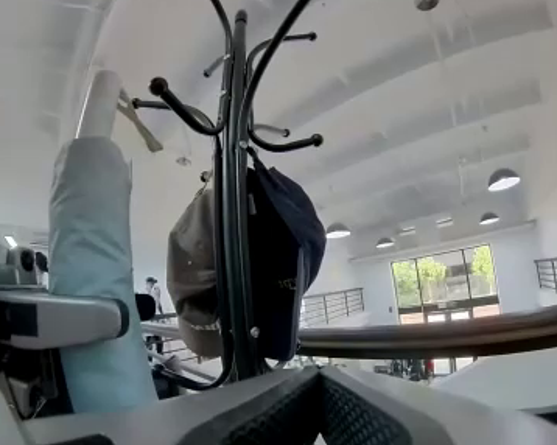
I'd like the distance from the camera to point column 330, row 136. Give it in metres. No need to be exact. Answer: 3.78 m.
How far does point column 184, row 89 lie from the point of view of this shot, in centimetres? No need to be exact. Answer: 278 cm.
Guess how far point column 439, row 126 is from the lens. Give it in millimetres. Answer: 3209 mm.
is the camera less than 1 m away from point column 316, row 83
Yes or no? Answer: No.
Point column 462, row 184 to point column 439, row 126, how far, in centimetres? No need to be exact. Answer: 168 cm.
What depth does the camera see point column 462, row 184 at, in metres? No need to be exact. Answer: 4.04 m.
